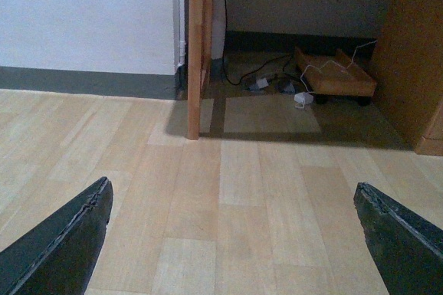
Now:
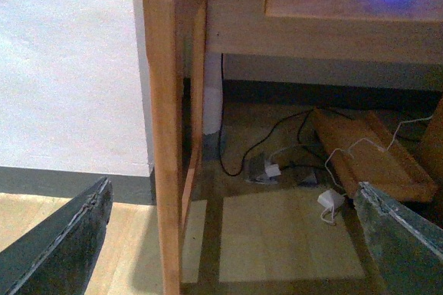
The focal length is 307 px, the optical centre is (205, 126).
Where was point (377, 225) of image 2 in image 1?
on the gripper
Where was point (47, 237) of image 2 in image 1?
on the gripper
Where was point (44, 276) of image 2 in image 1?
on the gripper
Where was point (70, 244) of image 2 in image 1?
on the gripper
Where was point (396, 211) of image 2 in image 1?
on the gripper
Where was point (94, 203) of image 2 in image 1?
on the gripper
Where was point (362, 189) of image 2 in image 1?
on the gripper
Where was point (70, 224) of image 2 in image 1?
on the gripper
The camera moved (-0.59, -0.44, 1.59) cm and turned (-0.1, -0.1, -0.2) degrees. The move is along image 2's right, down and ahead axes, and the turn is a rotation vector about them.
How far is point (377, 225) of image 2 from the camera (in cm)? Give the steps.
Match in image 1: it moves with the camera, so can't triangulate
Depth ~ 8.9 cm
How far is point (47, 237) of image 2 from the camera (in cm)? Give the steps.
Match in image 1: it moves with the camera, so can't triangulate
Depth ~ 7.1 cm
